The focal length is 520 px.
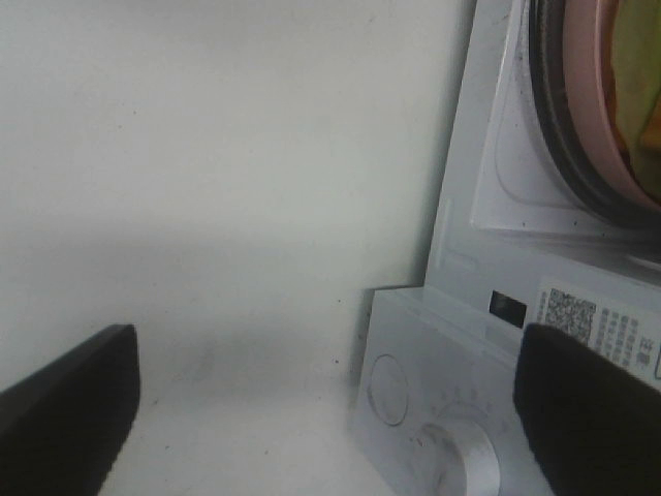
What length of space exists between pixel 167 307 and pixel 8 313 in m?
0.07

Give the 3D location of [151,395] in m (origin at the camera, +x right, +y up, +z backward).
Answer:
(-0.093, -0.087, -0.272)

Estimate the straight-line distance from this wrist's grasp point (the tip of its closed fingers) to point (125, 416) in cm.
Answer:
4.6

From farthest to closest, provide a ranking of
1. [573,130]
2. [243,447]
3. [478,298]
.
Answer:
[243,447]
[573,130]
[478,298]

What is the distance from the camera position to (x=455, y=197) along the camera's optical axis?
0.28 meters

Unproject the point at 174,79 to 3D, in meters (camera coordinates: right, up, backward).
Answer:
(-0.074, 0.071, -0.246)

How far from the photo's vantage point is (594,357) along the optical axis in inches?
4.01

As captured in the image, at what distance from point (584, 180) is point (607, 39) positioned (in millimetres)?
74

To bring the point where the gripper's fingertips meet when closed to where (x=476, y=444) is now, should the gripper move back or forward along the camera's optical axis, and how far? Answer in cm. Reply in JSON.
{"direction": "forward", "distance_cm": 9.4}

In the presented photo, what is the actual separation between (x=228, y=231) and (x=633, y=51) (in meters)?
0.23

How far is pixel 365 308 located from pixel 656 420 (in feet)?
0.80

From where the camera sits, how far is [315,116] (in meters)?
0.28

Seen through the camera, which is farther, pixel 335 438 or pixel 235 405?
pixel 335 438

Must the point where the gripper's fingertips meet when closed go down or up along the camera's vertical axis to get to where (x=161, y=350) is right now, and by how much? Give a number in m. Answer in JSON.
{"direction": "down", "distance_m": 0.032}

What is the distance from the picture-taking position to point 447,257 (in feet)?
0.93

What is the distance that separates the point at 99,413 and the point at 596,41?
0.810 ft

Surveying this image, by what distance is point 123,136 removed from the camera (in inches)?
9.49

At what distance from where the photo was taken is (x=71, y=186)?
9.28 inches

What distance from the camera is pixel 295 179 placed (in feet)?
0.93

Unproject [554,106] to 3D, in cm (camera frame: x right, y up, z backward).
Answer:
(11.7, 6.3, -27.2)

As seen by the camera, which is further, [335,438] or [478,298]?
[335,438]

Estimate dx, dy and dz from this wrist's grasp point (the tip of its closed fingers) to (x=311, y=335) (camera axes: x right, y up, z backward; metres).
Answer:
(-0.011, -0.032, -0.188)

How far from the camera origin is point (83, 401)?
3.68 inches

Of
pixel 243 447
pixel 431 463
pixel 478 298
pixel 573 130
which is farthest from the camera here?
pixel 243 447

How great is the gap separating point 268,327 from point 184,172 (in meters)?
0.10

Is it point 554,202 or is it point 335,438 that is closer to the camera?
point 554,202

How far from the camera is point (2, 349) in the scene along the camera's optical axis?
236mm
